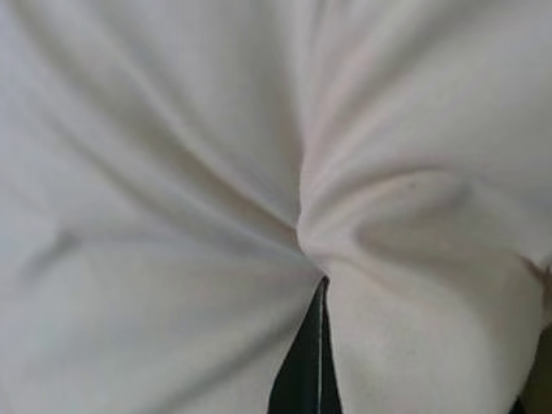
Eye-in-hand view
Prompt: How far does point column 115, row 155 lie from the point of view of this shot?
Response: 103 millimeters

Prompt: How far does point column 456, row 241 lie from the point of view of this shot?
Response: 69 millimeters

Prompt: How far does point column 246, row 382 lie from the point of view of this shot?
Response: 103 millimeters

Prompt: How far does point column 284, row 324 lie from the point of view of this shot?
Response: 103 millimeters

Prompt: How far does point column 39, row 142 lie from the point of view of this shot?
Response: 110 millimeters

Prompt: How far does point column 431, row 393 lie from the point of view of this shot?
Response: 74 millimeters

